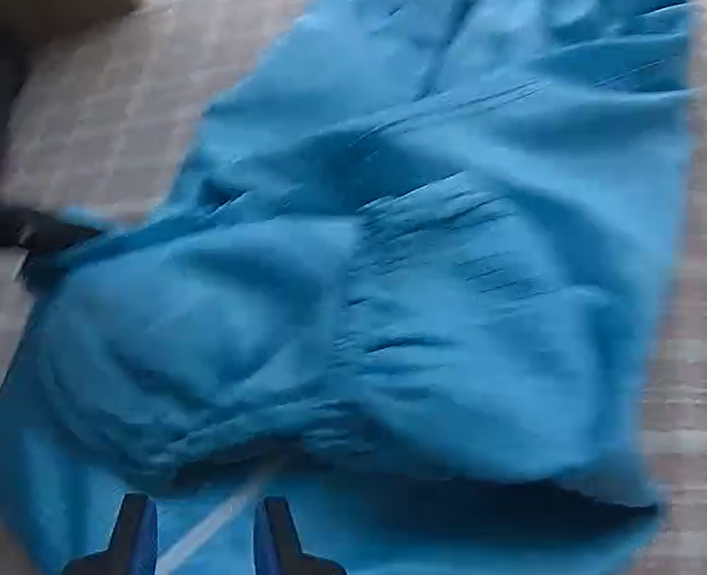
depth of the spot at x=5, y=92 (inches) ... 16.2
nearest pick (the spot at x=58, y=315, the spot at x=100, y=213) ... spot at x=58, y=315
the spot at x=544, y=363 vs the spot at x=290, y=463 closest ... spot at x=544, y=363
3D distance between the spot at x=264, y=362 and the spot at x=290, y=463 (inches) ... 1.4
depth at the spot at x=634, y=196 (inches) ... 8.2
